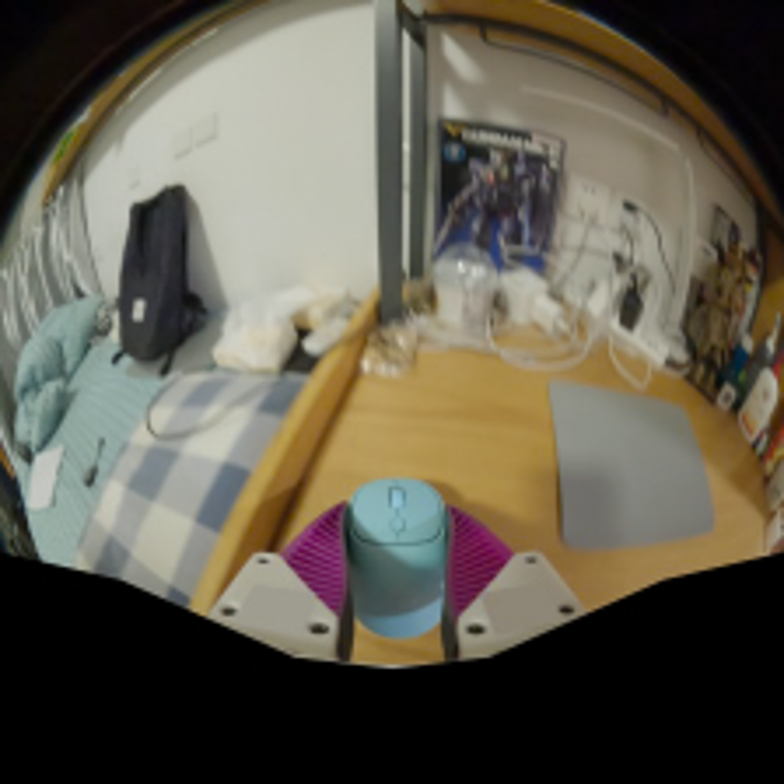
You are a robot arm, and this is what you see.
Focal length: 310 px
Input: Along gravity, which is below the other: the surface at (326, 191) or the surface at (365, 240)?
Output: It's the surface at (365, 240).
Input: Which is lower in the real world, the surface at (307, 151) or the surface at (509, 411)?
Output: The surface at (509, 411) is lower.
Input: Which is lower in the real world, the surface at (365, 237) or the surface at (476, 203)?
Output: It's the surface at (365, 237).
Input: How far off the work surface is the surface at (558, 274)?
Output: It's 4.1 centimetres up.
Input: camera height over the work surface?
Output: The camera is at 24.0 centimetres.
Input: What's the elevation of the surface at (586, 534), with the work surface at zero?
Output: It's 0.0 centimetres up.
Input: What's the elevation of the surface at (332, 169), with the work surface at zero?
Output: It's 21.0 centimetres up.
